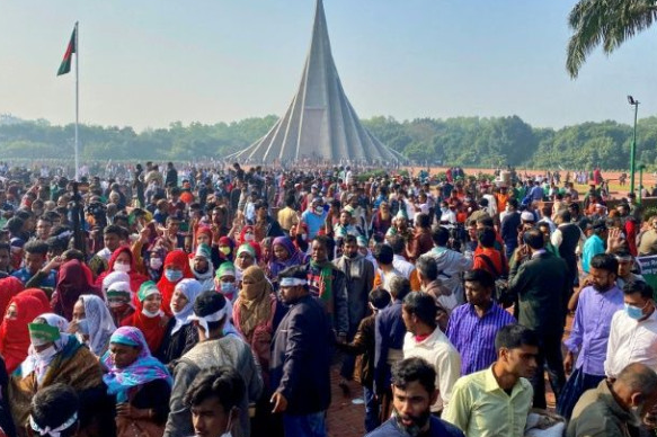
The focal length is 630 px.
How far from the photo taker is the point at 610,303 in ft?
14.8

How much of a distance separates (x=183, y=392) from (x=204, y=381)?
0.57m

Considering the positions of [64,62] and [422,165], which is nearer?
[64,62]

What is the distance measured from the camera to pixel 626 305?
4.14m

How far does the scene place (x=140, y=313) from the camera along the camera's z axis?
175 inches

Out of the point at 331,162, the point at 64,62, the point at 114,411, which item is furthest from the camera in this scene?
the point at 331,162

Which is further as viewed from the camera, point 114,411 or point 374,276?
point 374,276

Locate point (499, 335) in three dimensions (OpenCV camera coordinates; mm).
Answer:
(783, 533, 2921)

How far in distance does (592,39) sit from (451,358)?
1505 centimetres

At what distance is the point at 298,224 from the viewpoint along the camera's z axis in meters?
8.12

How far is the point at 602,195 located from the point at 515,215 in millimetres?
8885

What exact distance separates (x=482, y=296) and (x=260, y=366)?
4.99 feet

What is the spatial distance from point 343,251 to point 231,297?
163 cm

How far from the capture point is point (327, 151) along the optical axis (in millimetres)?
56171

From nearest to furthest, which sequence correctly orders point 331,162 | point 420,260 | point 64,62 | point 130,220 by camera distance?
point 420,260 < point 130,220 < point 64,62 < point 331,162

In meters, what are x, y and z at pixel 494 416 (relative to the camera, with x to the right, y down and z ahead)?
(0.73, 0.87, 2.83)

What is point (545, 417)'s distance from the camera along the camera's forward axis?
293 cm

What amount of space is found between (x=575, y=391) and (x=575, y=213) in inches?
224

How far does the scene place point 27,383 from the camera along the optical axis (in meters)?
3.38

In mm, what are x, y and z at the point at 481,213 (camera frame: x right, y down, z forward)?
(1800, -61, 7470)

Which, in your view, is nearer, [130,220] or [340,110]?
[130,220]

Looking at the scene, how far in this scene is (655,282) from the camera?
637cm

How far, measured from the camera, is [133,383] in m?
3.17
